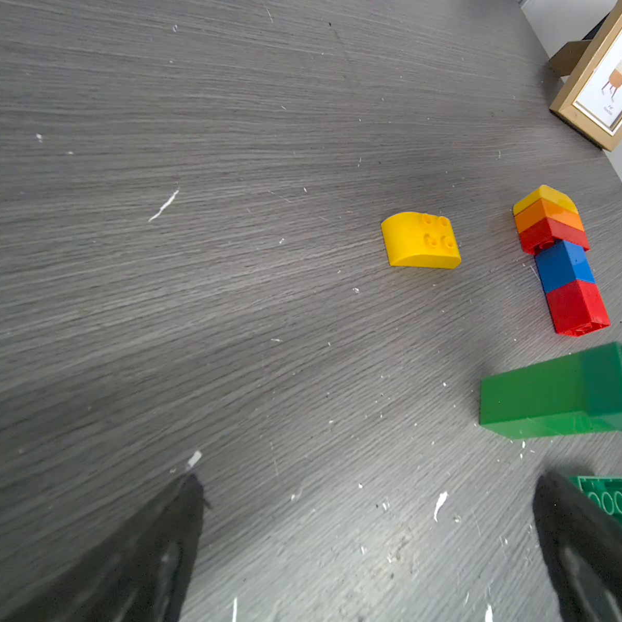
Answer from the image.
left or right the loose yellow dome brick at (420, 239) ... right
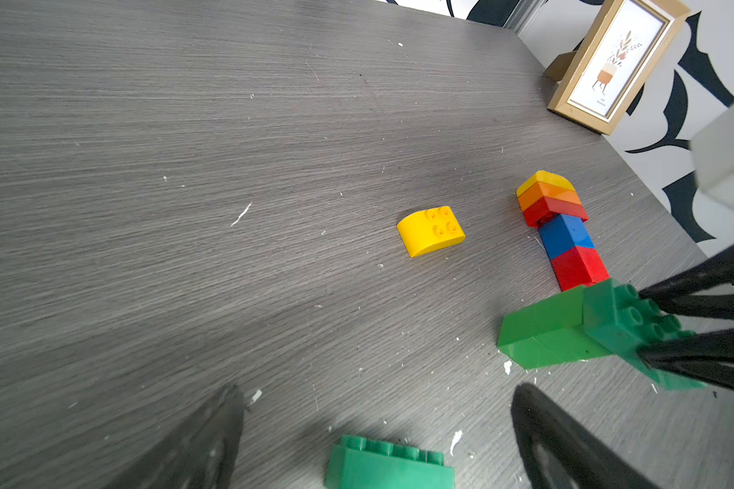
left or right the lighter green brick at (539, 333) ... right
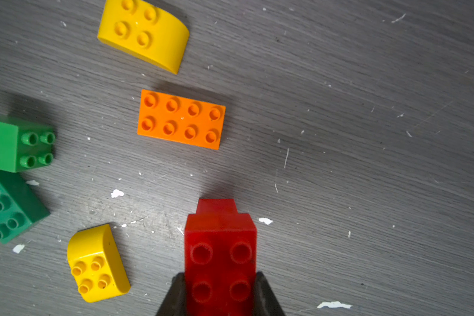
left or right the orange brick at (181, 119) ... left
